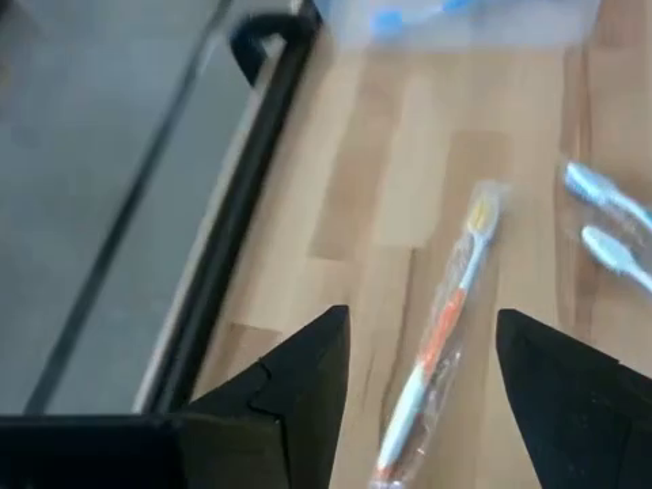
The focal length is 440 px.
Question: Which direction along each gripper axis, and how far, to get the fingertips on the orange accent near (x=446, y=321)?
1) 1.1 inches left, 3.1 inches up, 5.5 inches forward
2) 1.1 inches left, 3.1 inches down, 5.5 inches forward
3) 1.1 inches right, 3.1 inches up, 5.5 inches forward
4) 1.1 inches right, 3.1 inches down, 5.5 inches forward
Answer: 4) 1.1 inches right, 3.1 inches down, 5.5 inches forward

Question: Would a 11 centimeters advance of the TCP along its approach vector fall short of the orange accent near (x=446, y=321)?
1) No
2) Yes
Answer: 2) Yes

